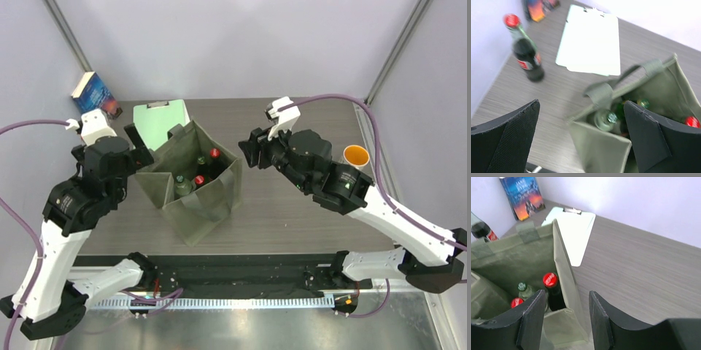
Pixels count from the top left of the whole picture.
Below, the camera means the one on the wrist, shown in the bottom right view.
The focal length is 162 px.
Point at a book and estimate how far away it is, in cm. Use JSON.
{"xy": [521, 193], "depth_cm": 74.4}
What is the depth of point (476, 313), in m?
0.33
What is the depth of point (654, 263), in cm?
59.4
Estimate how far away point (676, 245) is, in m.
0.62
